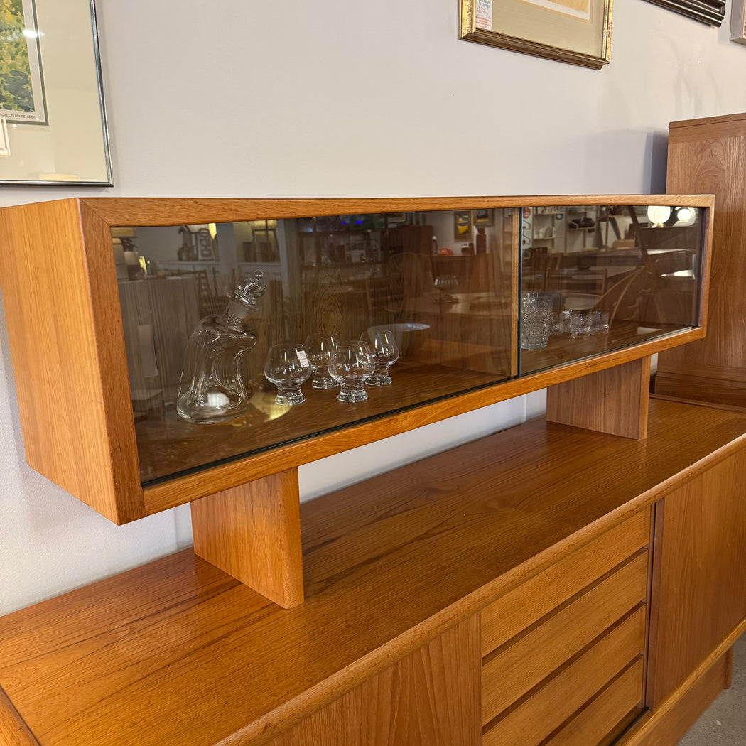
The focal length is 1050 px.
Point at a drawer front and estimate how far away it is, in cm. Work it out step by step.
Pixel: (561, 634)
Endpoints: (483, 698), (646, 565)
Apparent size = sqrt((646 - 483)^2 + (698 - 565)^2) = 210 px
Physical size ≈ 36.5 cm
Distance from the camera = focal length * physical size / apparent size = 1050 * 36.5 / 210 = 182.5 cm
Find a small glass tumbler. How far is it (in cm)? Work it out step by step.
Pixel: (352, 370)
Endpoints: (352, 342), (352, 403)
Apparent size = 403 - 342 = 61 px
Physical size ≈ 9.7 cm
Distance from the camera = focal length * physical size / apparent size = 1050 * 9.7 / 61 = 167.0 cm
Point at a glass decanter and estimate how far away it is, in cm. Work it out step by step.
Pixel: (219, 358)
Endpoints: (197, 422), (256, 271)
Apparent size = sqrt((256 - 197)^2 + (422 - 271)^2) = 162 px
Physical size ≈ 23.2 cm
Distance from the camera = focal length * physical size / apparent size = 1050 * 23.2 / 162 = 150.4 cm
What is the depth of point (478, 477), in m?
2.063
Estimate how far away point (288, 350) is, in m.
1.597
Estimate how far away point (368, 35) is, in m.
1.904
